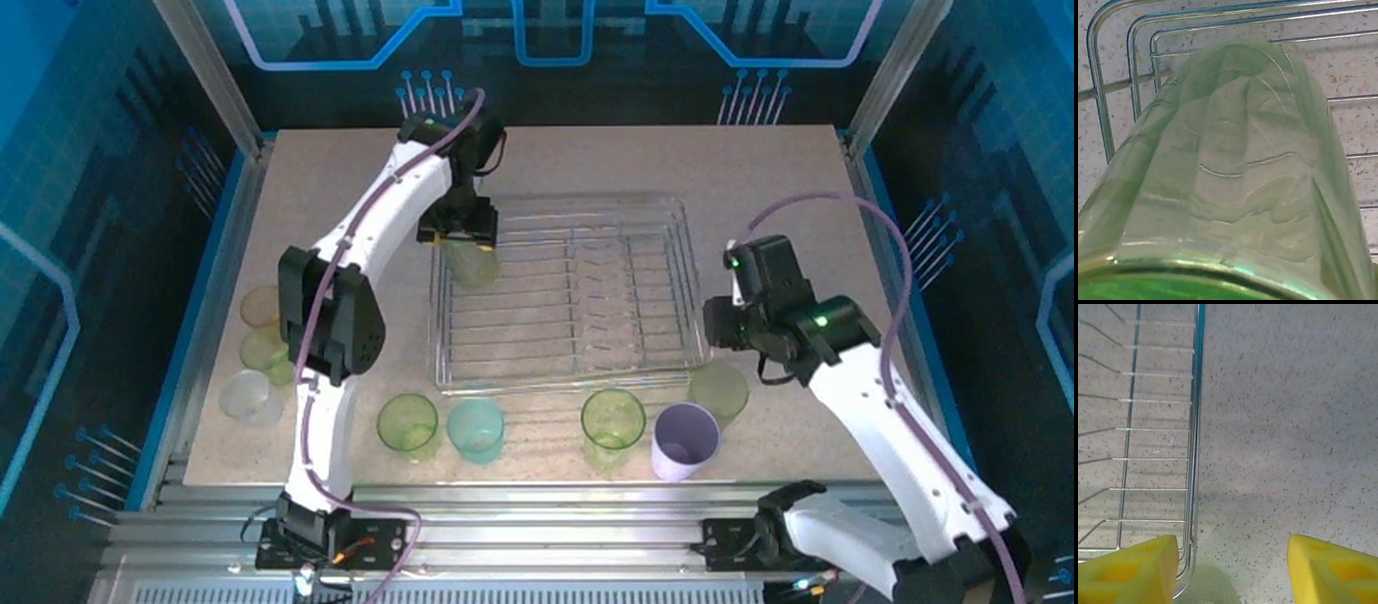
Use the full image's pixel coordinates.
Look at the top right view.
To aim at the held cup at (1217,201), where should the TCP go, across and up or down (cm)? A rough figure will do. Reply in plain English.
The sideways and vertical offset from the gripper's axis to the held cup at (1217,201) is 0 cm to the right and 3 cm up.

